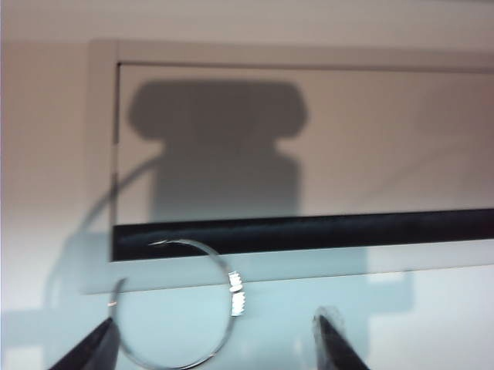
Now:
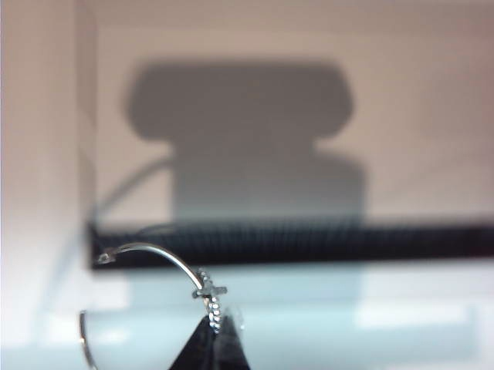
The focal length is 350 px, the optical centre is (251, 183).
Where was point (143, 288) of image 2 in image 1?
[157, 272]
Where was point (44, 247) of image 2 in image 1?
[74, 242]
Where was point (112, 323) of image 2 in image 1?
[132, 302]
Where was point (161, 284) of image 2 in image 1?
[172, 269]
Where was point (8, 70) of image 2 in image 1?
[39, 96]
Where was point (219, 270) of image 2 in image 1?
[218, 256]
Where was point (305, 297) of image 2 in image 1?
[287, 275]
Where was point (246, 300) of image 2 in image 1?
[241, 279]
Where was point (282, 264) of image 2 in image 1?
[268, 249]
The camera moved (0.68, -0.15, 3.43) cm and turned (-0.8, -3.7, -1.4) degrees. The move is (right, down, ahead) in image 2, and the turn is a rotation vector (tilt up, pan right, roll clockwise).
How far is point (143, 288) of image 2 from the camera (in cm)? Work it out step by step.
In image 1: (157, 272)
Lens distortion: small
With the camera's turn undone = (157, 272) rotated by (0.8, 3.7, 1.4) degrees = (179, 264)
Parallax in x = 179 − 143 = 36 px
Pixels from centre = 179 − 251 = -72 px
Depth = (focal length × move right − pixels from centre × move ahead) / parallax = (350 × 0.68 − (-72) × 3.43) / 36 = (238 − (-246.96)) / 36 = 484.96 / 36 = 13.5 cm
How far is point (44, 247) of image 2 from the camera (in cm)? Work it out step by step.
In image 1: (74, 242)
Lens distortion: small
With the camera's turn undone = (74, 242) rotated by (0.8, 3.7, 1.4) degrees = (101, 231)
Parallax in x = 101 − 44 = 57 px
Pixels from centre = 101 − 251 = -150 px
Depth = (focal length × move right − pixels from centre × move ahead) / parallax = (350 × 0.68 − (-150) × 3.43) / 57 = (238 − (-514.5)) / 57 = 752.5 / 57 = 13.2 cm
